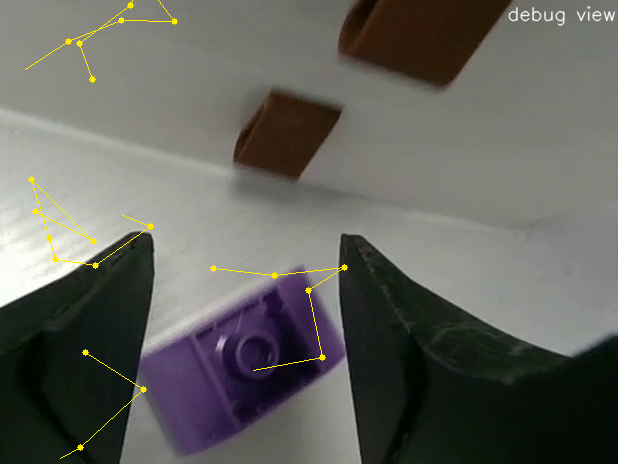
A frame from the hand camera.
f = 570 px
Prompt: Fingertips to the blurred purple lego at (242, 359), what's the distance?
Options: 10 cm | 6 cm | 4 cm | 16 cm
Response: 4 cm

